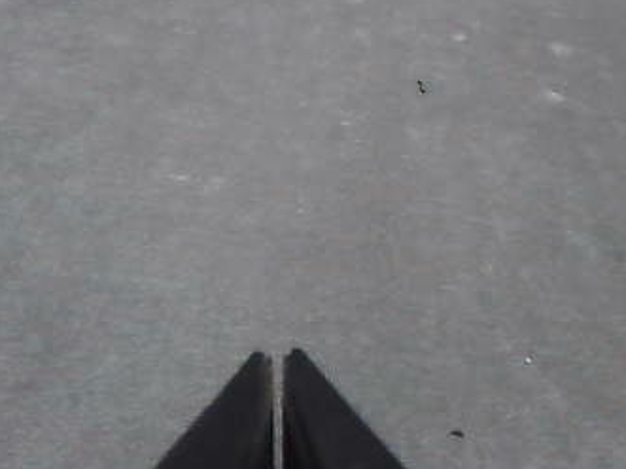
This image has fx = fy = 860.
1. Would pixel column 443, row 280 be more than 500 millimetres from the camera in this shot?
no
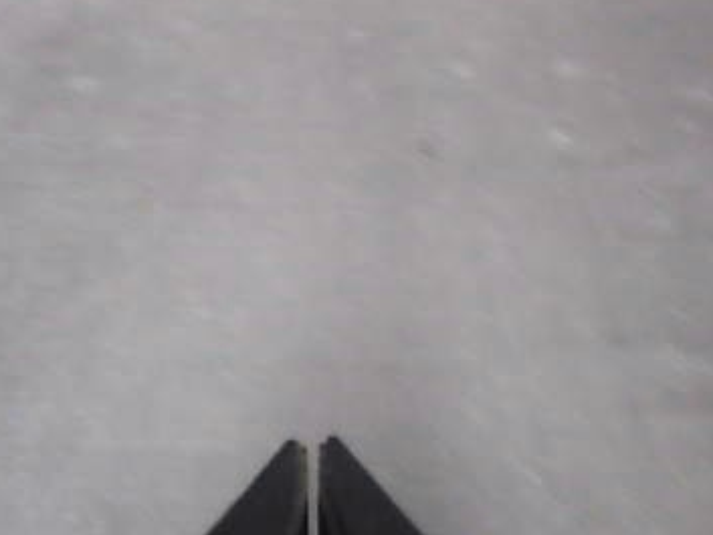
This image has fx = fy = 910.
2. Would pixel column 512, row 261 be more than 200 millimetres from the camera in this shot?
yes
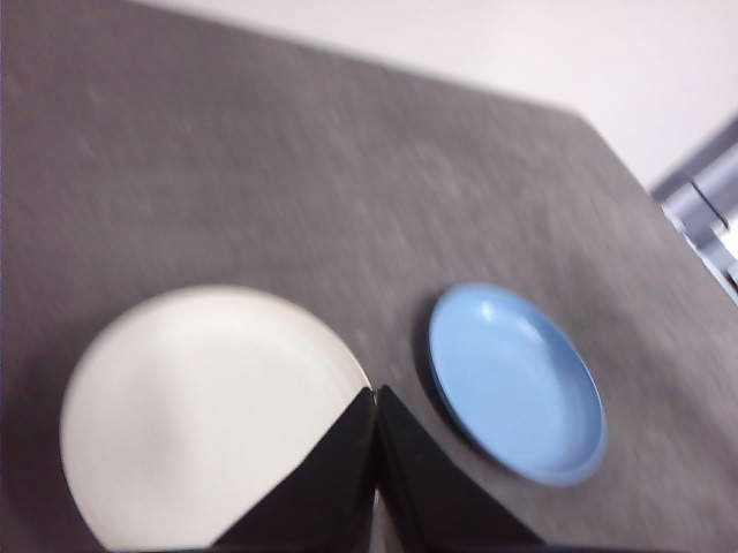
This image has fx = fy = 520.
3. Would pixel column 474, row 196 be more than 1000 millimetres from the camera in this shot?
no
